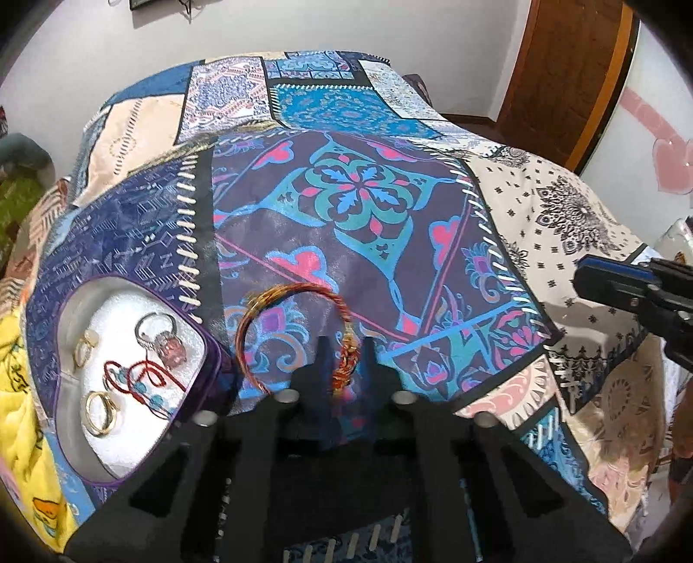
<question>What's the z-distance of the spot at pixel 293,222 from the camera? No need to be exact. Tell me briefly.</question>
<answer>Its depth is about 146 mm.</answer>
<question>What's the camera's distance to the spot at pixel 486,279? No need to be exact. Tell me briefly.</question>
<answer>About 162 mm from the camera.</answer>
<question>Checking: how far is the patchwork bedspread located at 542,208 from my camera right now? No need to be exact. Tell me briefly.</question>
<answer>About 195 mm from the camera.</answer>
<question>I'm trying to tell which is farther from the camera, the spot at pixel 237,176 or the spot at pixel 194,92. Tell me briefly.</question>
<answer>It would be the spot at pixel 194,92.</answer>
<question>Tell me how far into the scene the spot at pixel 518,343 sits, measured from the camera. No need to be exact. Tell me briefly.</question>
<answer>135 mm from the camera.</answer>
